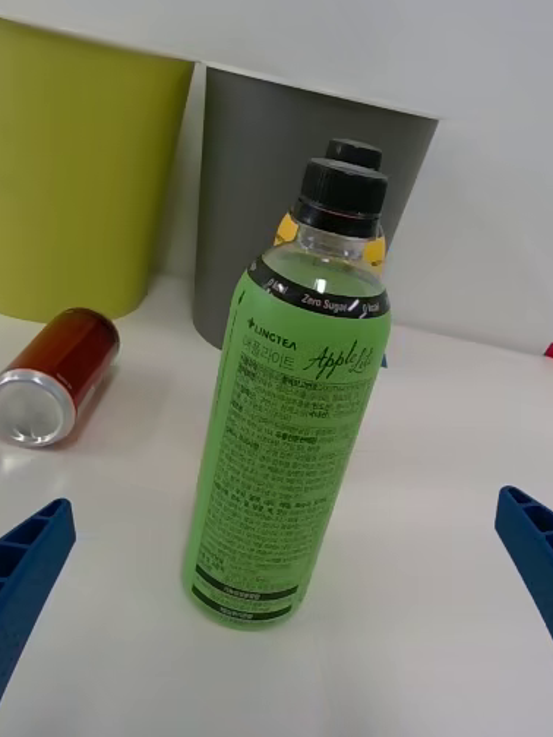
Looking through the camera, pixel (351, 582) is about 311 millimetres away.
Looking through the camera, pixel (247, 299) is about 205 millimetres away.
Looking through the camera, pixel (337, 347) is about 198 millimetres away.
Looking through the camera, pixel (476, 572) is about 338 millimetres away.
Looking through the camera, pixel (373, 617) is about 294 millimetres away.
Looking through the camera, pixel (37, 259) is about 459 millimetres away.
